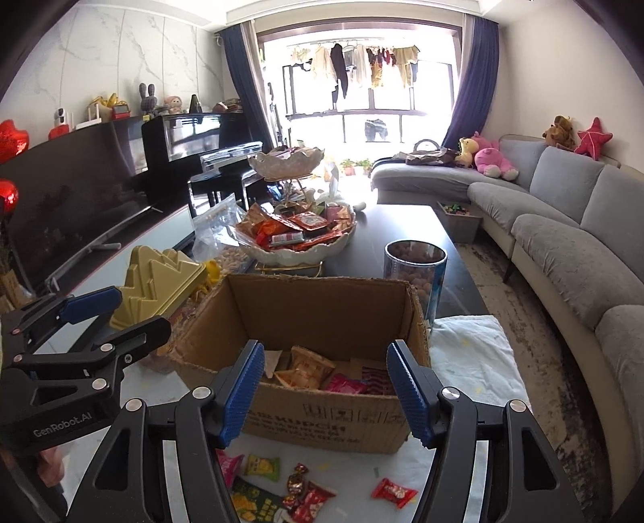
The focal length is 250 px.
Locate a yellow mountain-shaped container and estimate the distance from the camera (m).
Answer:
(161,282), 0.344 m

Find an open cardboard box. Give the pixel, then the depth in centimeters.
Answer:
(322,423), 18.7 centimeters

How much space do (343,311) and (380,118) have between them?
4094 millimetres

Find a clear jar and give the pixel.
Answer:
(417, 266)

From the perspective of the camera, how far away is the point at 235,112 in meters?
2.103

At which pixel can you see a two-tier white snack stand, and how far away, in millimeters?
(298, 237), 505 millimeters

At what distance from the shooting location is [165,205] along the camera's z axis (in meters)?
1.512

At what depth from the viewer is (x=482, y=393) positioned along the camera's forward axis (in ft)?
0.899

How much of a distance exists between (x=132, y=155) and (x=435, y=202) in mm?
2329

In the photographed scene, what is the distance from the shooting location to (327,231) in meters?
0.560

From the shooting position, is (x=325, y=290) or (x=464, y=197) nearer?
(x=325, y=290)

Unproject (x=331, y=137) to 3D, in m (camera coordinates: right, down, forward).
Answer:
(0.102, -2.305, 3.650)

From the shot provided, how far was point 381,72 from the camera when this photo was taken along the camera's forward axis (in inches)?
91.99

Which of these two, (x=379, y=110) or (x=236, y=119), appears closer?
(x=236, y=119)

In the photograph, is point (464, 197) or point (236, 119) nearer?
point (464, 197)

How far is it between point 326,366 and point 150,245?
1402 millimetres

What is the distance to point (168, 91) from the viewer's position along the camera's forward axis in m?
1.377

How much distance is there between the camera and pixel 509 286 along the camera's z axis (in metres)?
1.077

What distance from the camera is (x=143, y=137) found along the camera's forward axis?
124.1 cm

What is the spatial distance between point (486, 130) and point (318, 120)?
2632 mm

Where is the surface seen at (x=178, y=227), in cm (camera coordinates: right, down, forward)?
(-99.3, -33.2, 144.2)

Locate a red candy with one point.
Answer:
[393,493]
